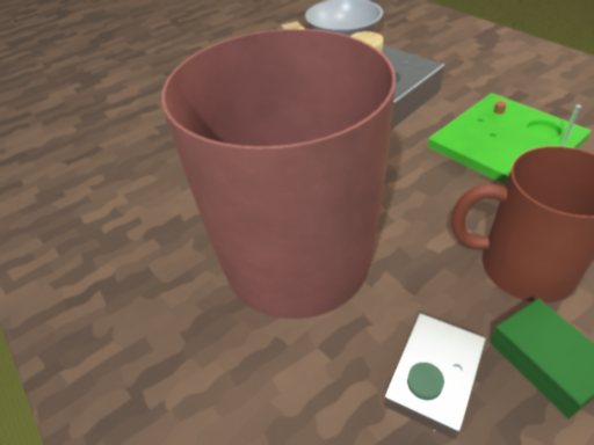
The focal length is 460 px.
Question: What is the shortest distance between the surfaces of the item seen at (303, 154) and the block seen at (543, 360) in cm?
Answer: around 9.5 cm

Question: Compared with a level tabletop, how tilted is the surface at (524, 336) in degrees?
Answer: around 0 degrees

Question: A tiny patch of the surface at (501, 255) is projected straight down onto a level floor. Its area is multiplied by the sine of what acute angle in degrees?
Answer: around 0 degrees

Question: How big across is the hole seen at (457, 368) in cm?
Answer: around 0.7 cm

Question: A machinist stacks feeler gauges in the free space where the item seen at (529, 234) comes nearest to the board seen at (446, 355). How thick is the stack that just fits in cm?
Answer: around 5.4 cm

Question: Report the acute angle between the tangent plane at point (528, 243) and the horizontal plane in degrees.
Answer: around 90 degrees

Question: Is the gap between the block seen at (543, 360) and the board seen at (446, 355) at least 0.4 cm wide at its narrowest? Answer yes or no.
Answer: yes

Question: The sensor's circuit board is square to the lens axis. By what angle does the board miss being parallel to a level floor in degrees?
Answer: around 44 degrees

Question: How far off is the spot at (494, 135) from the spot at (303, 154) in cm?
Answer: around 31.4 cm

